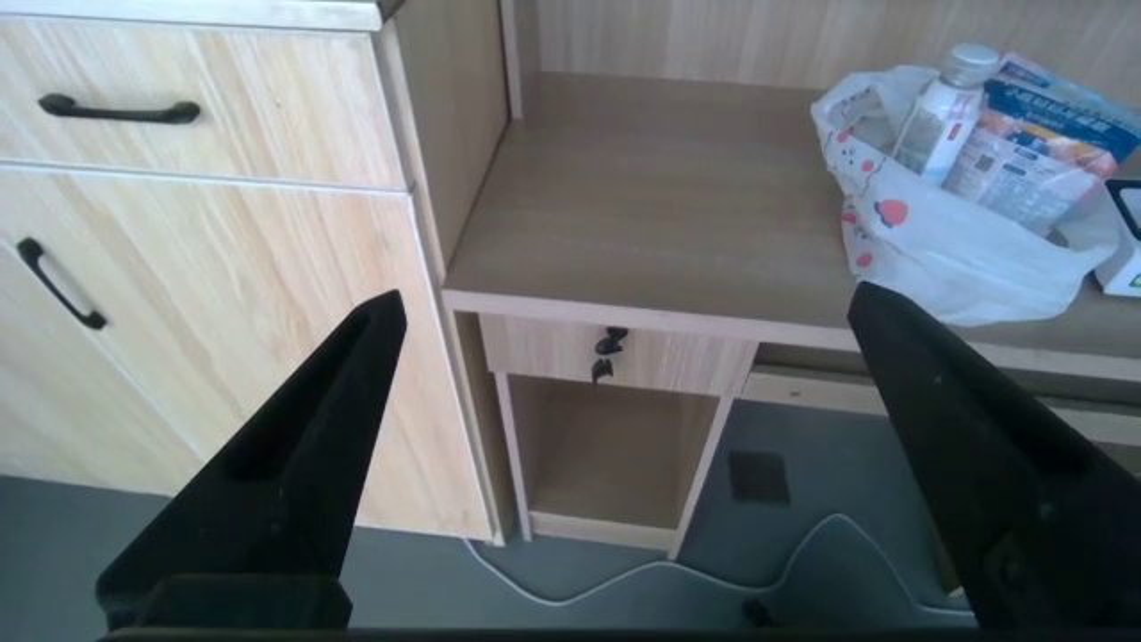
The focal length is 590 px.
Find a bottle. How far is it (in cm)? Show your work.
Pixel: (945, 115)
Edge pixels: (920, 93), (976, 124)
Span in the image = sqrt((976 - 920)^2 + (124 - 93)^2) = 64 px
Real span ≈ 5.2 cm
Depth = focal length * real span / span in the image = 590 * 5.2 / 64 = 47.9 cm
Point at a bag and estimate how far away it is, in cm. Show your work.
Pixel: (933, 246)
Edge pixels: (811, 106), (1064, 309)
Span in the image = sqrt((1064 - 811)^2 + (309 - 106)^2) = 324 px
Real span ≈ 27.6 cm
Depth = focal length * real span / span in the image = 590 * 27.6 / 324 = 50.3 cm
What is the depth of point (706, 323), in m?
0.521
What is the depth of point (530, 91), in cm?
72.6
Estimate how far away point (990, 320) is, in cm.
49.8
